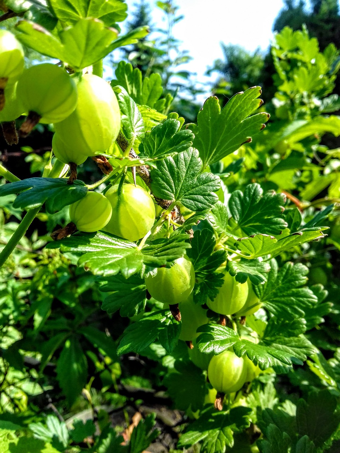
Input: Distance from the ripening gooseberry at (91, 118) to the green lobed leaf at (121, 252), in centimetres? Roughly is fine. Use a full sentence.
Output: The 3D distance between the green lobed leaf at (121, 252) and the ripening gooseberry at (91, 118) comes to 4 centimetres.
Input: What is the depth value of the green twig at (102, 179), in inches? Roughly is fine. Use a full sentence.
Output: From the lens, the green twig at (102, 179) is about 5 inches away.
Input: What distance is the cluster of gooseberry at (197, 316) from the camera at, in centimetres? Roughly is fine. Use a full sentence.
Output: Relative to the camera, the cluster of gooseberry at (197, 316) sits at a depth of 18 centimetres.
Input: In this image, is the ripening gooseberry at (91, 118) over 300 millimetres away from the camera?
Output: no
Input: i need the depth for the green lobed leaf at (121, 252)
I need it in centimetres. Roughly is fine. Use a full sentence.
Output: The estimated depth of the green lobed leaf at (121, 252) from the camera is 13 centimetres.
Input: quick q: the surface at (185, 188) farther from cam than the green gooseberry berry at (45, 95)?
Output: yes
